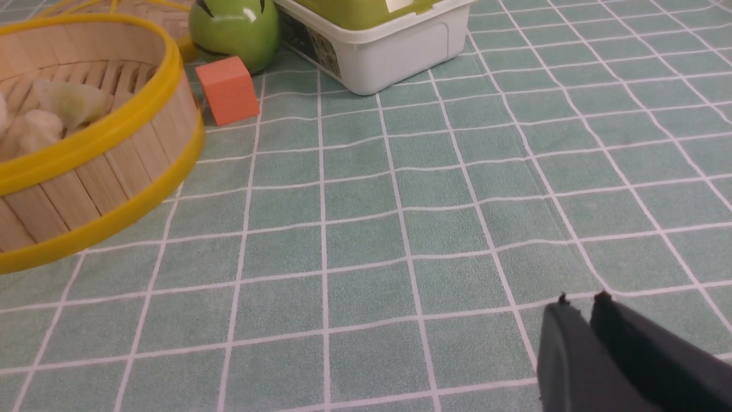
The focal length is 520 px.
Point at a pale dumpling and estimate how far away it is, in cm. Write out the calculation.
Location: (77, 102)
Edge pixels: (68, 128), (74, 83)
Size in the image = √((74 − 68)² + (128 − 83)²) = 45 px
Actual size ≈ 3.1 cm
Distance = focal length × actual size ÷ size in the image = 520 × 3.1 ÷ 45 = 35.8 cm
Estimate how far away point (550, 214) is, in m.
0.305
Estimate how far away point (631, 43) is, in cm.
44.7
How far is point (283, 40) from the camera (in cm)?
48.2
